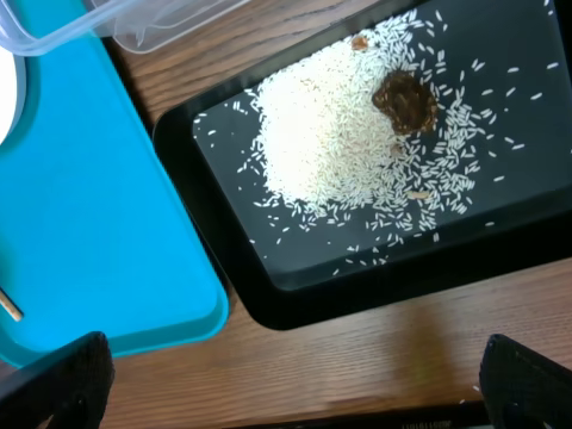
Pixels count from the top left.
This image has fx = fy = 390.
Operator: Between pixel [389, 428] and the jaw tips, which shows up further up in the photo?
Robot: the jaw tips
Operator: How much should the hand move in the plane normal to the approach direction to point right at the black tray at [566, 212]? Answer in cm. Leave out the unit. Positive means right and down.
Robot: (19, 4)
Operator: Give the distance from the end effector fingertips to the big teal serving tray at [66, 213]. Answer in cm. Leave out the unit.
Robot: 33
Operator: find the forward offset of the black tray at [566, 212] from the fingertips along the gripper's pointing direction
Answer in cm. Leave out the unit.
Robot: 17
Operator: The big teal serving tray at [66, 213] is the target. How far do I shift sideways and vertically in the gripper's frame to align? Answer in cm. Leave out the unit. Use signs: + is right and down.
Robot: (-21, 7)
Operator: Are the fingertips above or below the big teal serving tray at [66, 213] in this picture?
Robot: below
